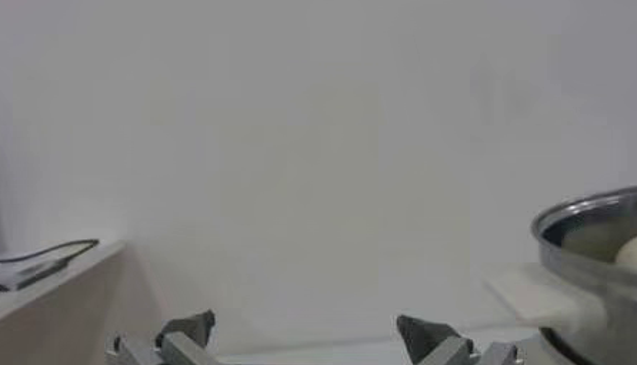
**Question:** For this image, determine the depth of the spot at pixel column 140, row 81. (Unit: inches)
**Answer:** 26.8 inches

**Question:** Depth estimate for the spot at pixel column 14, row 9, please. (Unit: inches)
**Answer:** 26.9 inches

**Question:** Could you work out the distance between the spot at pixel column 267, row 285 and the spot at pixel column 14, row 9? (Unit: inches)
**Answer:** 22.1 inches

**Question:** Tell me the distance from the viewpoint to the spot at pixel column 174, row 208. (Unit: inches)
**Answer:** 27.3 inches

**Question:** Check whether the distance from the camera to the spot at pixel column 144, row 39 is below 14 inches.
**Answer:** no

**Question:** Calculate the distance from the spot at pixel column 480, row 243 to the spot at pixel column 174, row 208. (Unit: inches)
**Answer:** 17.6 inches

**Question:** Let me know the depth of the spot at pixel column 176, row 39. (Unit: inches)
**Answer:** 26.5 inches

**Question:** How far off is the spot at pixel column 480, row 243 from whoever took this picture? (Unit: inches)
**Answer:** 26.5 inches

